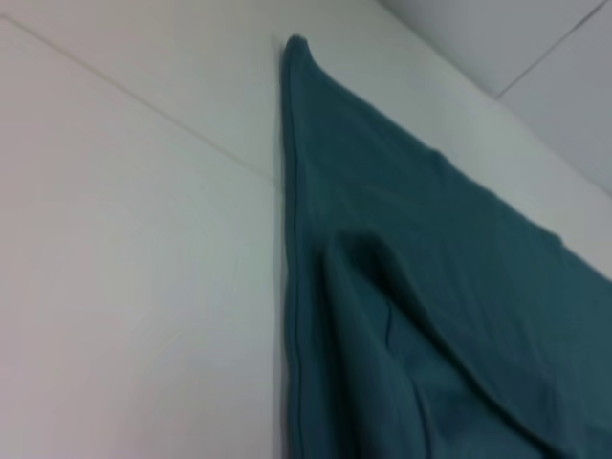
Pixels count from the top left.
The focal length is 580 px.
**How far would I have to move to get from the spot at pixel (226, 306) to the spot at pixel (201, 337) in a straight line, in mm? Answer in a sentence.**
The spot at pixel (201, 337) lies at a distance from the spot at pixel (226, 306) of about 24 mm.

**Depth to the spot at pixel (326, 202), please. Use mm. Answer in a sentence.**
The camera sees the spot at pixel (326, 202) at a depth of 363 mm.

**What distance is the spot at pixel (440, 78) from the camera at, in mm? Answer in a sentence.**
The estimated depth of the spot at pixel (440, 78) from the camera is 793 mm.

